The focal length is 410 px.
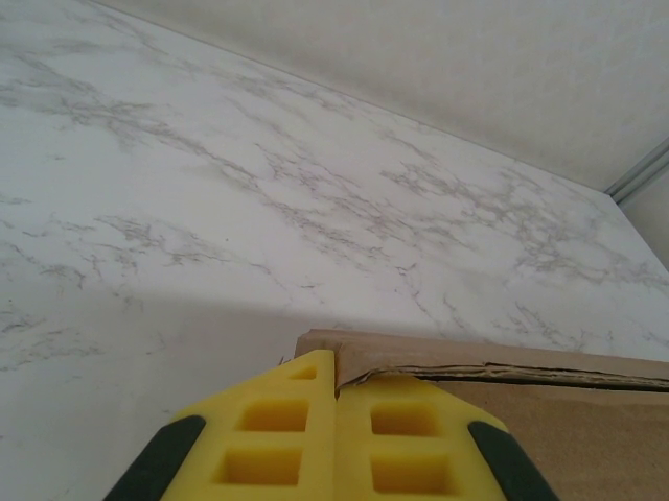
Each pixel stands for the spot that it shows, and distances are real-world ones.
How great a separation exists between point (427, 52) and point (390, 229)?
321 millimetres

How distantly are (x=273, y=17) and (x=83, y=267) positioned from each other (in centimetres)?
43.4

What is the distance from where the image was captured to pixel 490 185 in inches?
23.84

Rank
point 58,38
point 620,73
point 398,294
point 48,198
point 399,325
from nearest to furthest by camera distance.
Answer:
point 48,198, point 399,325, point 398,294, point 58,38, point 620,73

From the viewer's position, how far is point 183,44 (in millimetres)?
500

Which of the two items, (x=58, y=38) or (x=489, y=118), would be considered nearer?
(x=58, y=38)

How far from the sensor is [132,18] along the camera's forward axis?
49.0cm

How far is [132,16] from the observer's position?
0.51 meters

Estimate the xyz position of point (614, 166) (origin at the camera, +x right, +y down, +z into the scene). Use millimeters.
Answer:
(557, -163, 803)

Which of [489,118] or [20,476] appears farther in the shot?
[489,118]

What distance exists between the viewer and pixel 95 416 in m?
0.22

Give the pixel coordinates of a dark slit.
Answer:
(502, 373)

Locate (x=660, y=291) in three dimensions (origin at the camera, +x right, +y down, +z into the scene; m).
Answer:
(0.499, 0.066, 0.618)

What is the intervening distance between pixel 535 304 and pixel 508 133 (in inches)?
15.12

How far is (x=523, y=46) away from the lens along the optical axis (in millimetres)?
600

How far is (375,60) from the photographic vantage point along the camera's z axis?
60.0 cm

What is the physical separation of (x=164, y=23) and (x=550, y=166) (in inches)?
27.76

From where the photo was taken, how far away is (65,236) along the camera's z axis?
27.7 centimetres
